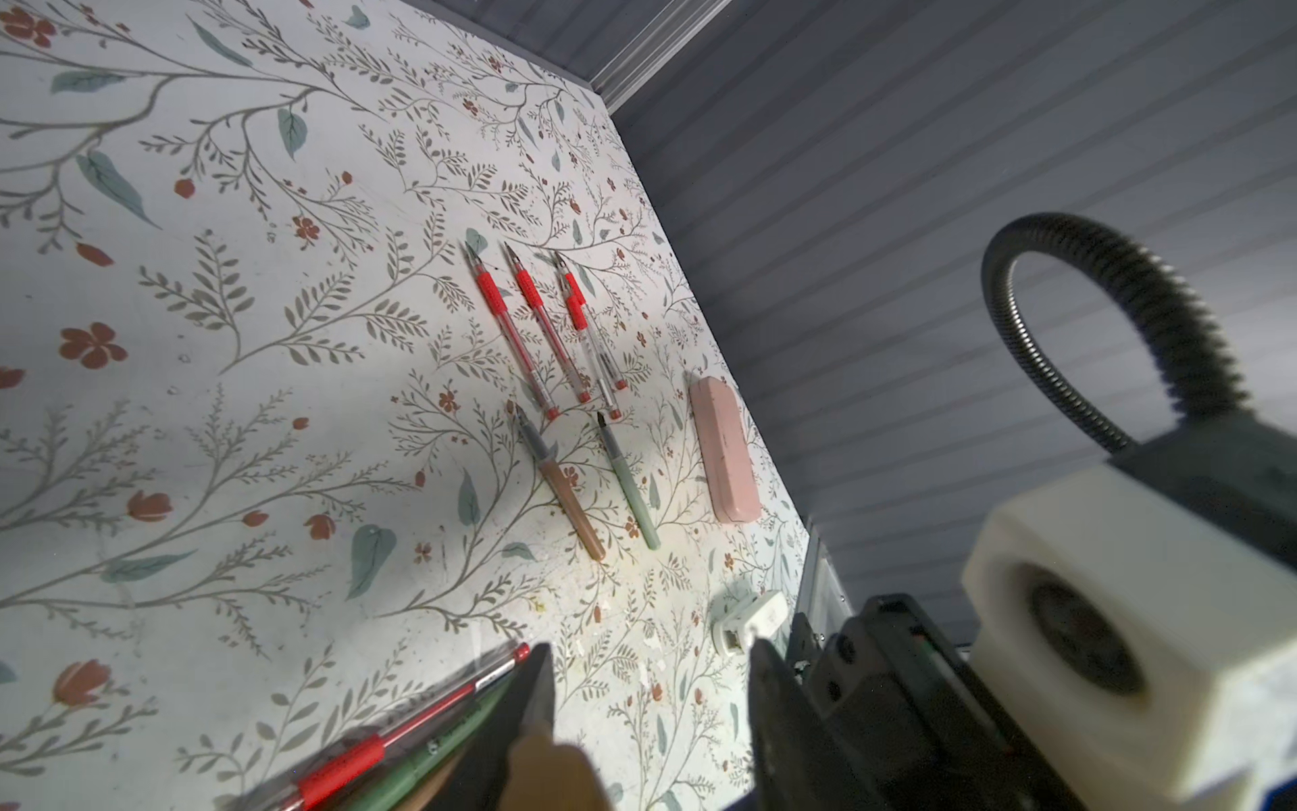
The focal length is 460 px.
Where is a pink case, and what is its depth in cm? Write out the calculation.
Pixel: (724, 449)
Edges: (707, 376), (741, 523)
Size in the image = sqrt((741 - 707)^2 + (523 - 376)^2) = 151 px
Real size ≈ 16.7 cm
Depth = focal length * real size / size in the image = 460 * 16.7 / 151 = 50.9 cm
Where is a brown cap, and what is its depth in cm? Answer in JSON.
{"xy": [555, 772], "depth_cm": 6.4}
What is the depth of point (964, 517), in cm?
68.5
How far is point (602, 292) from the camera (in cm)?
47.9
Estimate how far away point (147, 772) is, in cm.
14.7
